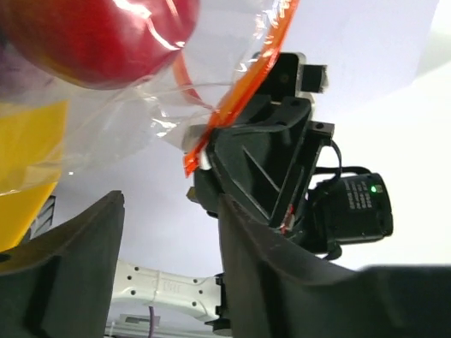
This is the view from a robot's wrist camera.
Horizontally, the red fruit is offset from the gripper to the left.
The depth of the red fruit is 94 millimeters.
